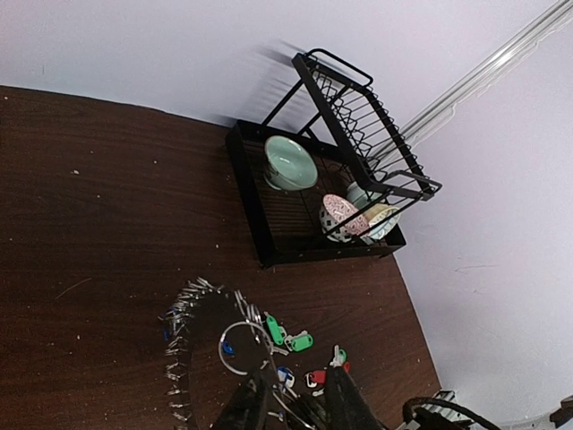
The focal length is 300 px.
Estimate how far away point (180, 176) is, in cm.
48.3
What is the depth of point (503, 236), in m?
0.62
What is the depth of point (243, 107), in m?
0.60
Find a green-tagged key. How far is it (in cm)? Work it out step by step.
Pixel: (271, 322)
Opposite edges: (268, 314), (280, 345)
Span in pixels = √((280 − 268)² + (345 − 314)²) = 33 px
Physical span ≈ 5.2 cm
Depth = focal length × physical span ÷ span in pixels = 300 × 5.2 ÷ 33 = 47.3 cm
